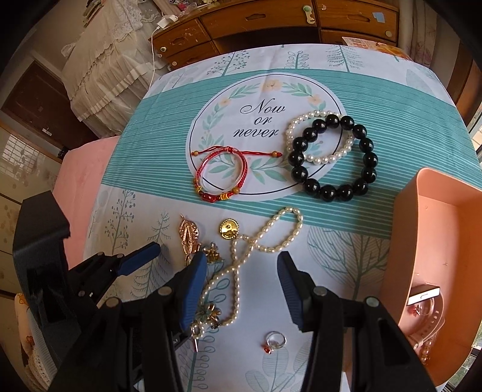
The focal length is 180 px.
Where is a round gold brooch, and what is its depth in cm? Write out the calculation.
Pixel: (229, 229)
Edges: (227, 239), (230, 218)
Span in pixels = sqrt((230 - 227)^2 + (239 - 218)^2) = 21 px
Physical span ≈ 2.0 cm
Depth = focal length * physical span / span in pixels = 180 * 2.0 / 21 = 17.1 cm
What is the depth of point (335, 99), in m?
0.17
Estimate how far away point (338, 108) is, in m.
0.17
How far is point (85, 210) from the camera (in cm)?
56.2
